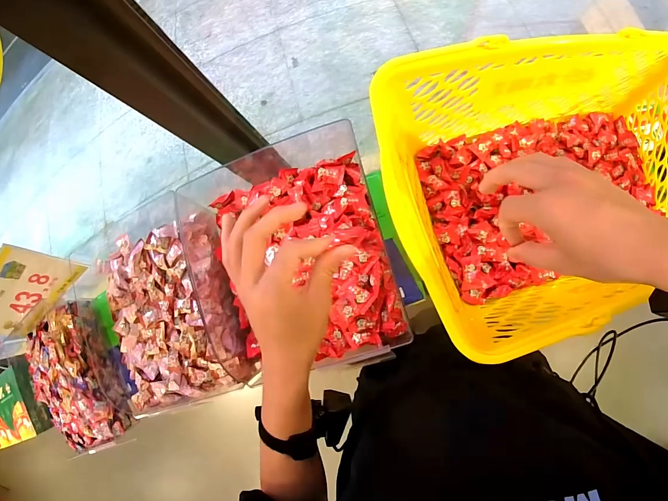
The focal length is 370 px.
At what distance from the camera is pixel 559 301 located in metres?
0.338

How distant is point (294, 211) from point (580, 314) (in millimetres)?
279

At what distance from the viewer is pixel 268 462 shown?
0.364 metres

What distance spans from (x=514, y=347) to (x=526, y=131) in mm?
354

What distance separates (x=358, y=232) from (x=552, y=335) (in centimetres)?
27.4

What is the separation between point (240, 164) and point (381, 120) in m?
0.277

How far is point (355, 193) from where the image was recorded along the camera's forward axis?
50.0 cm

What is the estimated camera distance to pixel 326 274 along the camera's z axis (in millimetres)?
306

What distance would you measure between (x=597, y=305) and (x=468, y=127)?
0.316 meters

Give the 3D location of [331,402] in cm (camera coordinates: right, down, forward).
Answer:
(-0.8, 16.8, 38.2)

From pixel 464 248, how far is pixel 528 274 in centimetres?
9.6

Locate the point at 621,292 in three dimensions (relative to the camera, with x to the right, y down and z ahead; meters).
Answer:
(0.291, 0.036, 0.287)

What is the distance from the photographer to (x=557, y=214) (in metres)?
0.207

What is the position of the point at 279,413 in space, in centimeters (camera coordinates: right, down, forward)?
(-5.9, 15.2, 32.2)

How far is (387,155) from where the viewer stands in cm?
31.4

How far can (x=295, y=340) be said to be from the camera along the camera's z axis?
293 millimetres

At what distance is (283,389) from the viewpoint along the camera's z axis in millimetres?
312

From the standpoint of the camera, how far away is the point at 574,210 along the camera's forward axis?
0.644 ft
